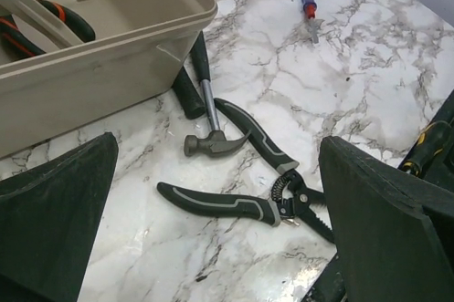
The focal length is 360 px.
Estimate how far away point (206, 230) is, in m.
0.282
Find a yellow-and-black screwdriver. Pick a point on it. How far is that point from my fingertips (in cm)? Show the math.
Where the fingertips would meet: at (219, 145), depth ≈ 14.9 cm
Yellow-and-black screwdriver: at (431, 140), depth ≈ 43.0 cm
Ahead = object depth - fingertip depth = 43.0 - 14.9 = 28.1 cm
Right of the fingertips ≈ 24.5 cm
Down from the fingertips ≈ 3.1 cm
Total distance = sqrt(ahead^2 + right^2 + down^2) = sqrt(28.1^2 + 24.5^2 + 3.1^2) = 37.4 cm
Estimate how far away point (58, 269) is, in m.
0.099
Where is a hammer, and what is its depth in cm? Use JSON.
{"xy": [215, 145], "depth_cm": 31.6}
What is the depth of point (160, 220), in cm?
27.4
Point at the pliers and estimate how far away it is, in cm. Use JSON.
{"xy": [278, 209], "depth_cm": 30.6}
